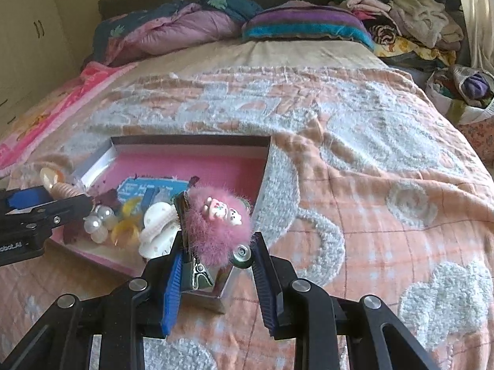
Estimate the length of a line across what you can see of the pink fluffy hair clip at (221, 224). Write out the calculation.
Real size ≈ 2.9 cm
Edges: (186, 229), (250, 221)
Size in pixels = √((250 - 186)² + (229 - 221)²) = 64 px
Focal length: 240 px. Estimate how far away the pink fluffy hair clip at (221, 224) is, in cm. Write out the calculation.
Distance from the camera = focal length × real size / size in pixels = 240 × 2.9 / 64 = 10.9 cm
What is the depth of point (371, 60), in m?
0.638
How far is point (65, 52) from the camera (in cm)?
217.0
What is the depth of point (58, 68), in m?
2.121
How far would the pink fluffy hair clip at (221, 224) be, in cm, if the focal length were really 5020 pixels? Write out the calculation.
Distance from the camera = focal length × real size / size in pixels = 5020 × 2.9 / 64 = 227.5 cm
